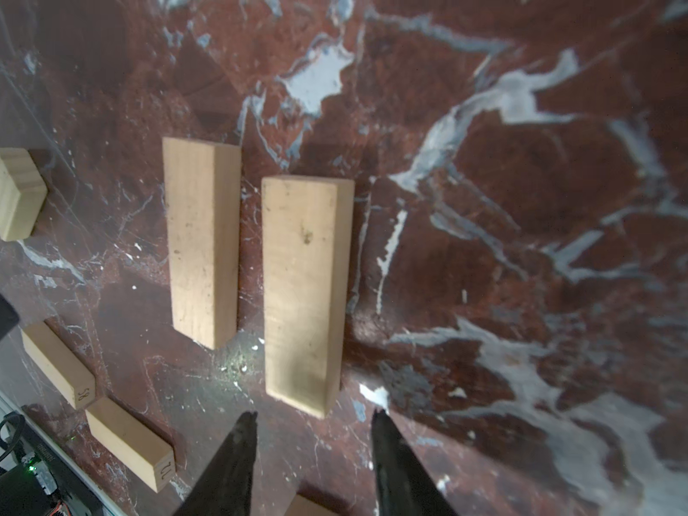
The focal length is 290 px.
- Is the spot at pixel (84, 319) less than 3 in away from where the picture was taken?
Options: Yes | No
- No
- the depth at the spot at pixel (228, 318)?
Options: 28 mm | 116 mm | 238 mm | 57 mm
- 116 mm
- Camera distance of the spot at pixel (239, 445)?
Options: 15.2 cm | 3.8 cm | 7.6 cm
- 7.6 cm
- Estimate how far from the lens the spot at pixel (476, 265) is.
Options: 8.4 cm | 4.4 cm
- 8.4 cm
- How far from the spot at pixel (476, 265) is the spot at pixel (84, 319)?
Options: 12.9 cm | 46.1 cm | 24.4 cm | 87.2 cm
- 24.4 cm
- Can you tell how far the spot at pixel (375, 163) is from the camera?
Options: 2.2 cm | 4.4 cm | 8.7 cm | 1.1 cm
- 8.7 cm
